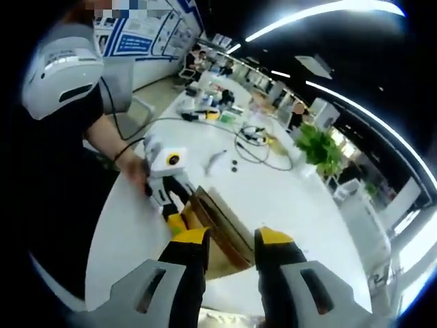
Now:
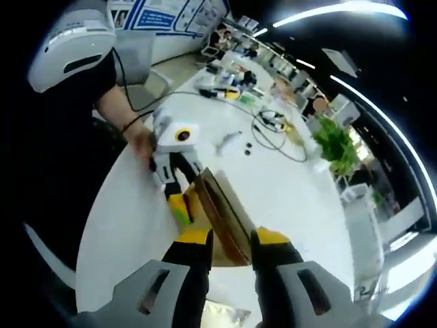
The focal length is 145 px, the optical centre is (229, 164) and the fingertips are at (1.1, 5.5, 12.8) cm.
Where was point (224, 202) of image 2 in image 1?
[220, 215]
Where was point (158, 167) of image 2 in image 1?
[153, 191]
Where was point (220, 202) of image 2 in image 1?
[215, 215]
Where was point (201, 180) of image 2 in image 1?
[195, 198]
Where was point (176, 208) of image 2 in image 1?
[175, 226]
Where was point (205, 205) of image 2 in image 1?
[202, 219]
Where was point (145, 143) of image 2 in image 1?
[138, 169]
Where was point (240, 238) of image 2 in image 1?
[240, 245]
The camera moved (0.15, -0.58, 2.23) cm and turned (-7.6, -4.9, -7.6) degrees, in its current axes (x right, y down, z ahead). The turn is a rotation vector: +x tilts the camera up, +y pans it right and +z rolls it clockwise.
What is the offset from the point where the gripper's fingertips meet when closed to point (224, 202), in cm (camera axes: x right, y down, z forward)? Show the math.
Match in image 1: (220, 215)
Lens distortion: too large to triangulate
Estimated depth ≈ 15.2 cm
Right of the camera = (x - centre x) · depth / focal length = (224 - 229) · 15.2 / 145 = -0.5 cm
Down from the camera = (y - centre y) · depth / focal length = (202 - 164) · 15.2 / 145 = 4.0 cm
From the fingertips = (right, down, depth) - fingertips = (-0.5, 4.0, 15.2) - (1.1, 5.5, 12.8) = (-1.6, -1.5, 2.4) cm
If I closed now, would that point be between the fingertips? no
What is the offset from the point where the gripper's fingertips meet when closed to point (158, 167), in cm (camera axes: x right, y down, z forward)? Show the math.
Match in image 1: (153, 191)
Lens distortion: too large to triangulate
Estimated depth ≈ 22.3 cm
Right of the camera ≈ -12.1 cm
Down from the camera ≈ 0.6 cm
From the fingertips = (right, down, depth) - fingertips = (-12.1, 0.6, 22.3) - (1.1, 5.5, 12.8) = (-13.2, -4.9, 9.5) cm
If I closed now, would that point be between the fingertips? no
